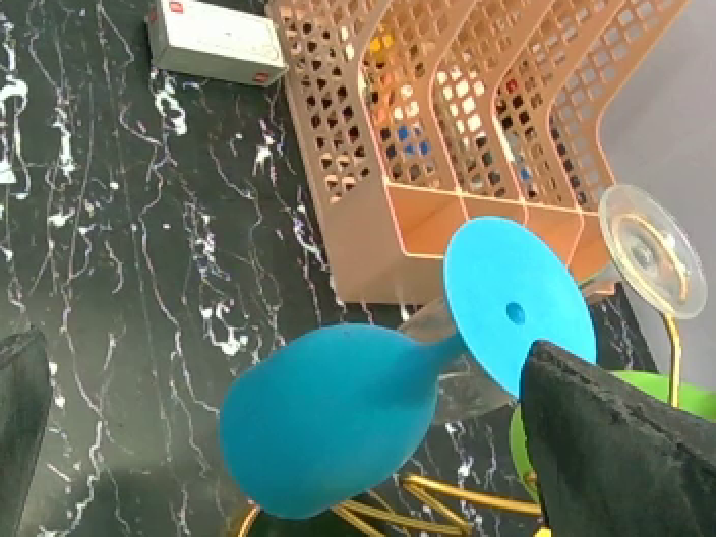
Measure the width of the small white box at (198, 39) from the image. Say it as you would aloud.
six centimetres

Compute the depth of the small white box at (198, 39) in camera coordinates. Say it as you would aloud.
sixty-six centimetres

